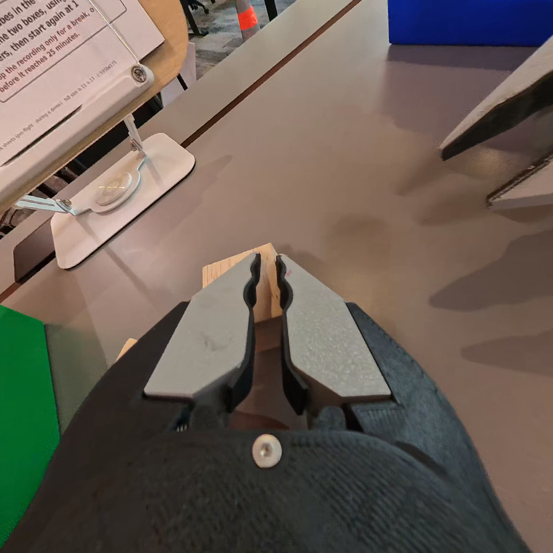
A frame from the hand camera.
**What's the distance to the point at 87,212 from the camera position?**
13.9 in

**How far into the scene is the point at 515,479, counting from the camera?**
4.5 in

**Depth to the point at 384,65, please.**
11.8 in

